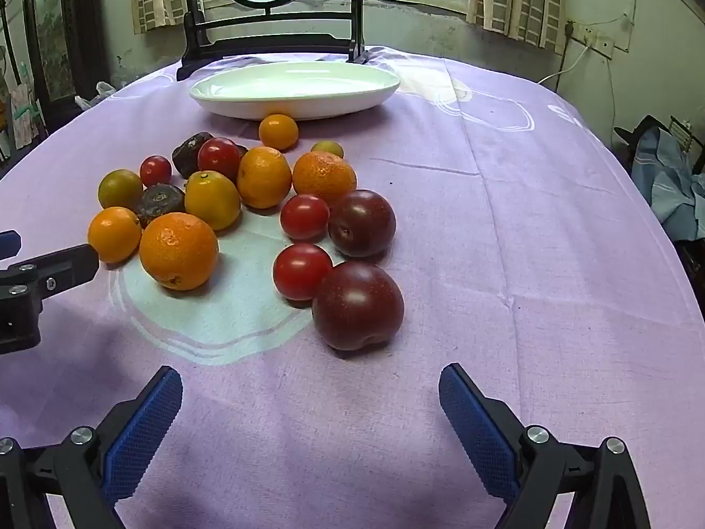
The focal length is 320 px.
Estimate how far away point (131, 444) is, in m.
0.07
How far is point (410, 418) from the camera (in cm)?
12.6
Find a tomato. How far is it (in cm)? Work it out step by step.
Position in the image: (301, 270)
Endpoints: (283, 296), (316, 245)
Size in the image = sqrt((316 - 283)**2 + (296 - 245)**2) = 61 px
Real size ~ 3.0 cm
Distance = focal length * real size / size in the image = 320 * 3.0 / 61 = 15.7 cm
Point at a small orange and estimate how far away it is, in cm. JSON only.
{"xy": [114, 234], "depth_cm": 17.4}
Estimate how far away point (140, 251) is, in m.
0.16
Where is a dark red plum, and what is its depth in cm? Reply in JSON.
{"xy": [356, 305], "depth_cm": 12.9}
